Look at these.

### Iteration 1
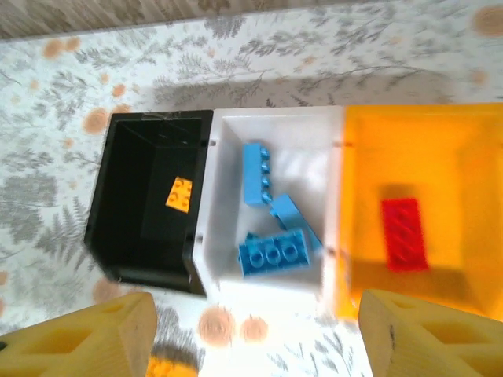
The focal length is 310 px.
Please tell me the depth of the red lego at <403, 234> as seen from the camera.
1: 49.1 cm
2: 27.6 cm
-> 2

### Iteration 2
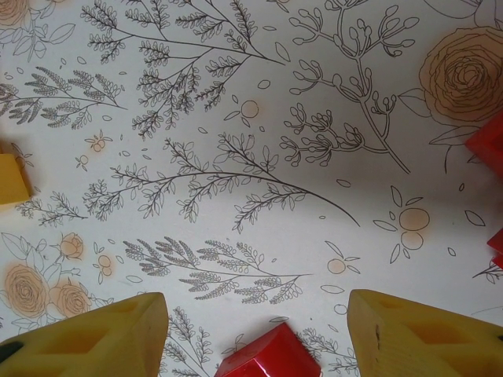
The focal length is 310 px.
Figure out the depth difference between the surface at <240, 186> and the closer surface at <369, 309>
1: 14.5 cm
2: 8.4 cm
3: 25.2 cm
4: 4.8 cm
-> 2
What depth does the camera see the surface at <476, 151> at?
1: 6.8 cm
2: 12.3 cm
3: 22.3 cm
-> 2
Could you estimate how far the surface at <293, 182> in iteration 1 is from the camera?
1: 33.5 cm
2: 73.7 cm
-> 1
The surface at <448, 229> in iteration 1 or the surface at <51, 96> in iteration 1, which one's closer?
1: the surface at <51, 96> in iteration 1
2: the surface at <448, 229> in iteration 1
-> 2

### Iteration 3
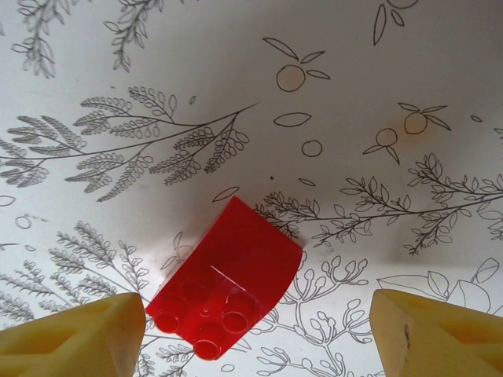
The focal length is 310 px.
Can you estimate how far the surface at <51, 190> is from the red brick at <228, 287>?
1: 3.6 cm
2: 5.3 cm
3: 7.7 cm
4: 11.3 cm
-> 3
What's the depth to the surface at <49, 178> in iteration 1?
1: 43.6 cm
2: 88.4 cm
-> 1
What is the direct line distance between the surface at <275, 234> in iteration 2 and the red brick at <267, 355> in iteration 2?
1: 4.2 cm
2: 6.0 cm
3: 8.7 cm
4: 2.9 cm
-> 2
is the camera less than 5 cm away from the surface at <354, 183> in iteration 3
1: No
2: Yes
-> 1
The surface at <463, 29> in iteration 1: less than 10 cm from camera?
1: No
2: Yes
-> 1
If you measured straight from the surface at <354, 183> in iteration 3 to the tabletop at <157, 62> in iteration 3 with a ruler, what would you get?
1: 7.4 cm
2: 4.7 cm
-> 1
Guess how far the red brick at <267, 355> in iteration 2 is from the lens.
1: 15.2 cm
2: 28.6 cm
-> 1
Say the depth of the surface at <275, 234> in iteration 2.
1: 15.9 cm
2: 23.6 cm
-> 1
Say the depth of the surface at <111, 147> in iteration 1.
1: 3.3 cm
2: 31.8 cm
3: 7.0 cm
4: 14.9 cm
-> 2
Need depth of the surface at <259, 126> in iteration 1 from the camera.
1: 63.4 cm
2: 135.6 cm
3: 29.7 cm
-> 3
